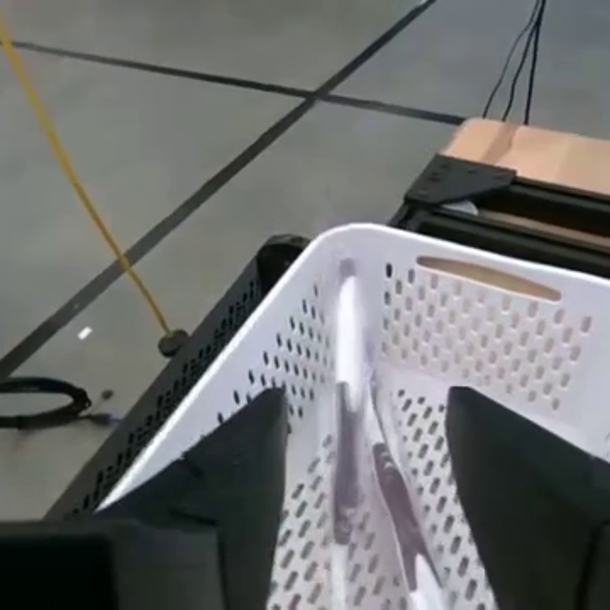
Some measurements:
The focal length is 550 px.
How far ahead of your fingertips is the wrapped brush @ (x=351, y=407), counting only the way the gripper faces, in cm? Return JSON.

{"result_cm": 11.7}

